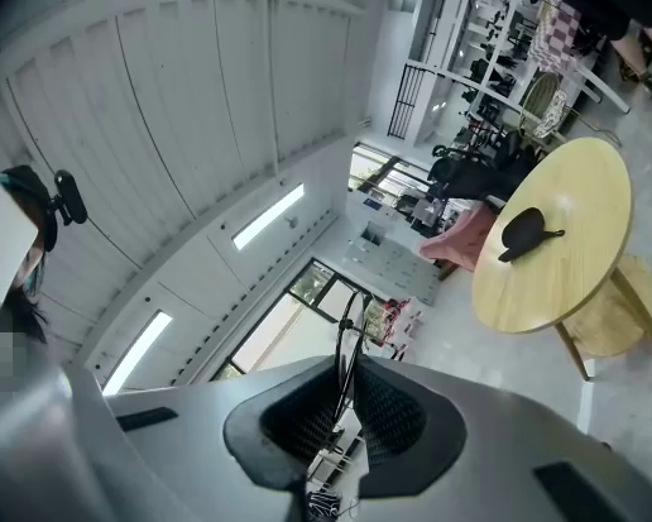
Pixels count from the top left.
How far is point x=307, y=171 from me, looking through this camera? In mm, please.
Approx. 2891 mm.
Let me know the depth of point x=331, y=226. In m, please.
Approx. 4.302 m.
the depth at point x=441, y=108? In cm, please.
Approx. 594.8 cm.
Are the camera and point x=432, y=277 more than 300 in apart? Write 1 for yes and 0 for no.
0
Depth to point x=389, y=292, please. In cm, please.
Approx. 336.2 cm.
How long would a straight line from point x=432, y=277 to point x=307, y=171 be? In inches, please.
Approx. 112.0 in.
